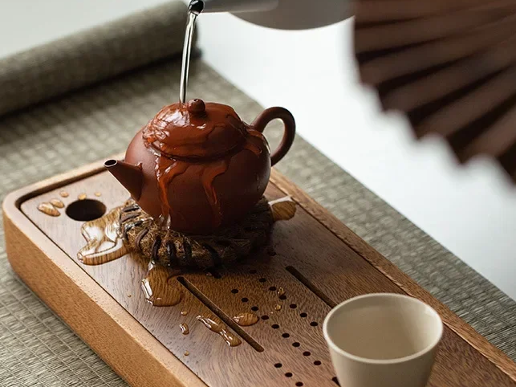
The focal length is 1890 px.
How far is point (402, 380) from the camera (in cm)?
96.0
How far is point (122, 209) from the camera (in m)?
1.152
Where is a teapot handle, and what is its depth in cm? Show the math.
Position in the image: (286, 133)
Endpoints: (272, 106), (284, 156)
Span in the image = sqrt((284 - 272)**2 + (156 - 106)**2) = 51 px
Physical span ~ 3.1 cm
Distance from the camera = focal length * physical span / span in the image = 1890 * 3.1 / 51 = 114.9 cm
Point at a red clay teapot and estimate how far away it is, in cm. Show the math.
Position in the image: (200, 164)
Endpoints: (123, 185), (293, 140)
Span in the image = sqrt((293 - 123)**2 + (185 - 140)**2) = 176 px
Physical span ~ 10.1 cm
Distance from the camera = focal length * physical span / span in the image = 1890 * 10.1 / 176 = 108.5 cm
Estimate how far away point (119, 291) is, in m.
1.101
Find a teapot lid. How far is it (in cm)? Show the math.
Position in the image: (195, 130)
Endpoints: (143, 132), (245, 128)
Span in the image = sqrt((245 - 143)**2 + (132 - 128)**2) = 102 px
Physical span ~ 5.9 cm
Distance from the camera = focal length * physical span / span in the image = 1890 * 5.9 / 102 = 109.3 cm
